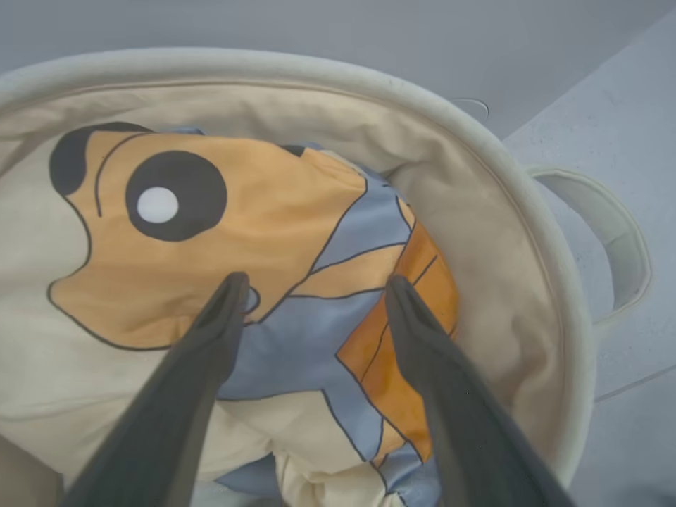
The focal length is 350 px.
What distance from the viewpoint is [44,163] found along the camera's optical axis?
139mm

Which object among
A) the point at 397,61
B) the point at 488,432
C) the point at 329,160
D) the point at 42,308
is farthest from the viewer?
the point at 397,61

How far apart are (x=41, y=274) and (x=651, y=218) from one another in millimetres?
653

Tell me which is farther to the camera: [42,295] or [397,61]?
[397,61]

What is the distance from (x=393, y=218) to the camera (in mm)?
169

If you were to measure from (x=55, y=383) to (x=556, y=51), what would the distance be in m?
0.334

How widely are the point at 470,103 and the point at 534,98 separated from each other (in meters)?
0.066

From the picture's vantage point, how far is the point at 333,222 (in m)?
0.160

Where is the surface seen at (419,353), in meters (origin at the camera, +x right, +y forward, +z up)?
(0.019, 0.083, -0.024)

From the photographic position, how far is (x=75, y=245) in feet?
0.435

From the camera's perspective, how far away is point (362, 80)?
0.594 feet

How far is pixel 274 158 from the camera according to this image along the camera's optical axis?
154 mm

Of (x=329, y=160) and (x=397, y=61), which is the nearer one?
(x=329, y=160)

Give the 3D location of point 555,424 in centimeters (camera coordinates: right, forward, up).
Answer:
(9.8, 15.9, -7.7)

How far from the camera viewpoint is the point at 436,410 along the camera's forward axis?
0.074 m

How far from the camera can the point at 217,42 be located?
166 millimetres

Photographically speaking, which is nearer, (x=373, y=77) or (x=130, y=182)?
(x=130, y=182)

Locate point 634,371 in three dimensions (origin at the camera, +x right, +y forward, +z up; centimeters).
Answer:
(36.3, 43.1, -14.5)

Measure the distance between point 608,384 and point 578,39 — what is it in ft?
1.277

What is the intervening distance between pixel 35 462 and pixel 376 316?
0.178m

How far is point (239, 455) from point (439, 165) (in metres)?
0.188

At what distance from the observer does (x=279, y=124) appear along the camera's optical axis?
189 millimetres

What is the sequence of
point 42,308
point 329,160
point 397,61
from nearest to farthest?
point 42,308
point 329,160
point 397,61
